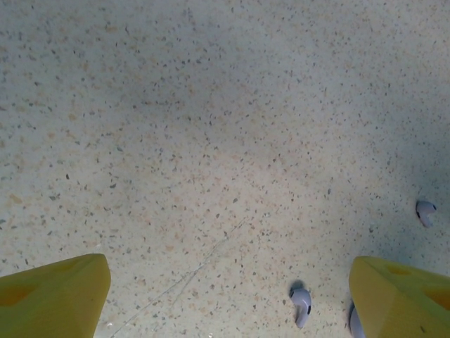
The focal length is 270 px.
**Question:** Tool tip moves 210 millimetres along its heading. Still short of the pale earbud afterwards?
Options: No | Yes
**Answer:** No

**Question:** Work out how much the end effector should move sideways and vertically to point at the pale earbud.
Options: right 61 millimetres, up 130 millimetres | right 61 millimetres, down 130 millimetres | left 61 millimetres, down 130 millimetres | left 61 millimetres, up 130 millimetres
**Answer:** right 61 millimetres, down 130 millimetres

